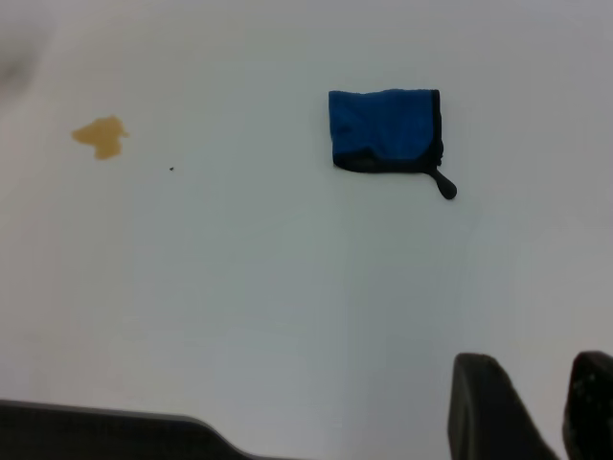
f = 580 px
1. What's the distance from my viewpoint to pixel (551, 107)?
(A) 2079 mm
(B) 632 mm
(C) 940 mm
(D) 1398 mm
B
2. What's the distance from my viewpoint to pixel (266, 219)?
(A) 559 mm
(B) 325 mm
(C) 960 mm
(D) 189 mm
A
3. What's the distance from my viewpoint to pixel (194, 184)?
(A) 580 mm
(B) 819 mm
A
